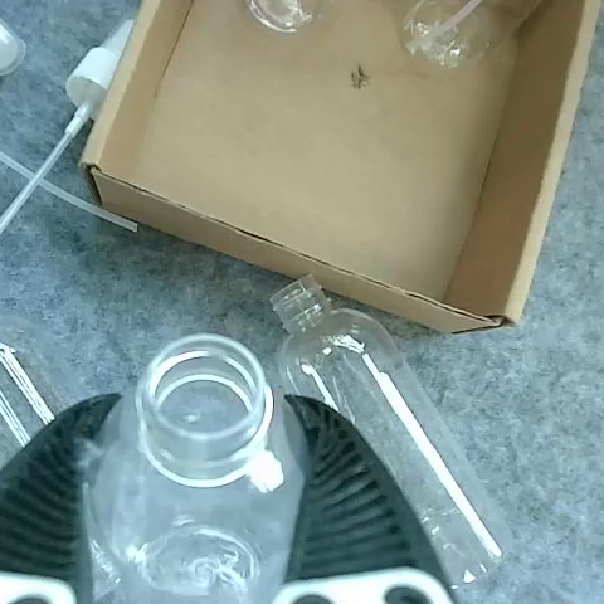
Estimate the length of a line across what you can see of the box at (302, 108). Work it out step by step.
Physical size ≈ 15.4 cm
Edges: (121, 61), (558, 175)
Apparent size = √((558 − 121)² + (175 − 61)²) = 452 px
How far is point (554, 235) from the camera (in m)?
0.239
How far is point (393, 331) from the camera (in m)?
0.226
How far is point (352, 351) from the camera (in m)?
0.224
